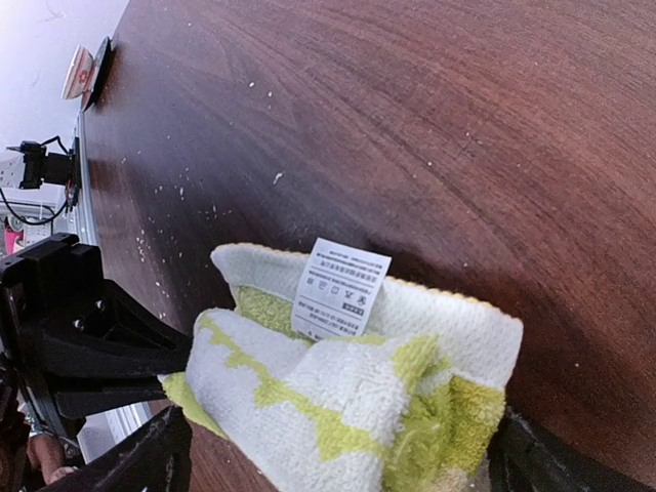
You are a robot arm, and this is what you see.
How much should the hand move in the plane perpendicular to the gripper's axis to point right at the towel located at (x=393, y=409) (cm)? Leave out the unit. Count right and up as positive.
1.3, 2.0

